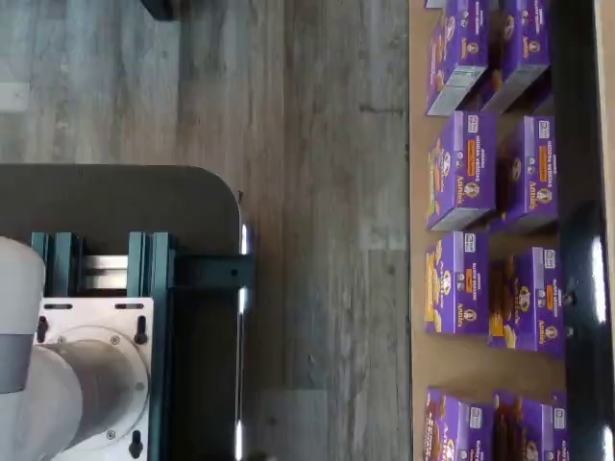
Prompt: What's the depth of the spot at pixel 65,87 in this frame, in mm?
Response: 1074mm

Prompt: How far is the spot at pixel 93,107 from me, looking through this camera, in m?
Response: 1.069m

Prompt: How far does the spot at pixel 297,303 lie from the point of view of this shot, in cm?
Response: 102.3cm

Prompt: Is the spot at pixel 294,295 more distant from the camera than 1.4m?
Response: No

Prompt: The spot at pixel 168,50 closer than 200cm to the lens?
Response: Yes

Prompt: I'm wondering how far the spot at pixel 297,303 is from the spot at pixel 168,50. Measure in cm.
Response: 52.5cm

